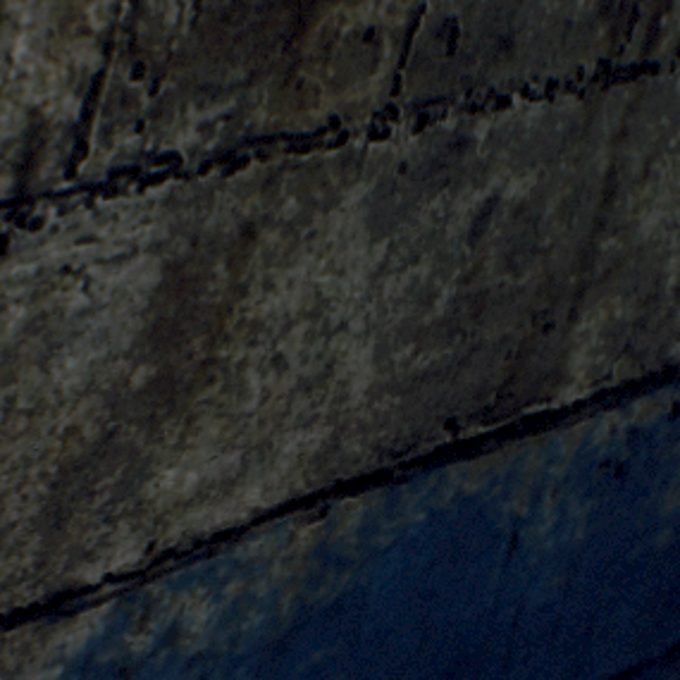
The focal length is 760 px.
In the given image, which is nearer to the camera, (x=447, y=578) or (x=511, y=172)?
(x=447, y=578)

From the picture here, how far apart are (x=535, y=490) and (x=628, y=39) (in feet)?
1.40

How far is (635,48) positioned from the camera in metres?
0.75

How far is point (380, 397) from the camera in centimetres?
66

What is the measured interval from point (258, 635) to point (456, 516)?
20 cm

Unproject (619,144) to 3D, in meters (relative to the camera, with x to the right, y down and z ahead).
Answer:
(0.26, -0.18, 0.74)

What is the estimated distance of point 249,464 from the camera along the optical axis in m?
0.63

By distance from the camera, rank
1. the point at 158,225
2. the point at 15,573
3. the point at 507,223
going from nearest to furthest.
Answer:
the point at 15,573
the point at 158,225
the point at 507,223

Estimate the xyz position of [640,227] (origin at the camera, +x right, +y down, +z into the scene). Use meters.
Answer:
(0.29, -0.10, 0.73)

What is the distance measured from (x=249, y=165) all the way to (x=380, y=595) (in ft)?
1.20

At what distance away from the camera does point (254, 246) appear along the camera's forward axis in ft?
2.14

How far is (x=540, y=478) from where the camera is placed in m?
0.68

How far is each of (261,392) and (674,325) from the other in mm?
403

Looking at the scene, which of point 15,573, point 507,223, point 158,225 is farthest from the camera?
point 507,223

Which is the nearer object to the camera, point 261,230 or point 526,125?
point 261,230

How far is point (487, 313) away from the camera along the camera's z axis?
69 centimetres

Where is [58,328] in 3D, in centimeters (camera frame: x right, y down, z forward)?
(-20, 0, 61)

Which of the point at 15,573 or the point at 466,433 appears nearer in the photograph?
the point at 15,573

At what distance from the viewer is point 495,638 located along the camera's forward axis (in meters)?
0.65

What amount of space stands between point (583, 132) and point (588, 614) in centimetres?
45

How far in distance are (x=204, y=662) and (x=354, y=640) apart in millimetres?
124

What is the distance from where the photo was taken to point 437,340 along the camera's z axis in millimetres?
674

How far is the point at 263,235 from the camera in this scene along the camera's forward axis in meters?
0.65
